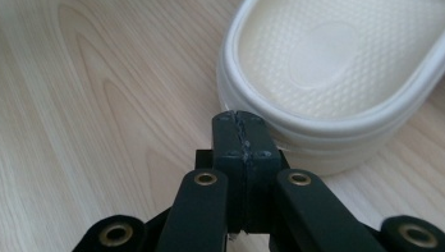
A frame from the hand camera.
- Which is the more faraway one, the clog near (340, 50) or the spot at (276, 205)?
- the clog near (340, 50)
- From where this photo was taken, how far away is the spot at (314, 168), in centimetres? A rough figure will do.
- 12 centimetres
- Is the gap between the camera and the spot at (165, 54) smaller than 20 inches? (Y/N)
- Y
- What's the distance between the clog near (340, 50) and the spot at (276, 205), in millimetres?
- 100 millimetres
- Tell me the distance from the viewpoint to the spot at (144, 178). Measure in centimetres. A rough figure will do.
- 15 centimetres
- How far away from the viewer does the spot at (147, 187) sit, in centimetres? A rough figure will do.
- 15 centimetres
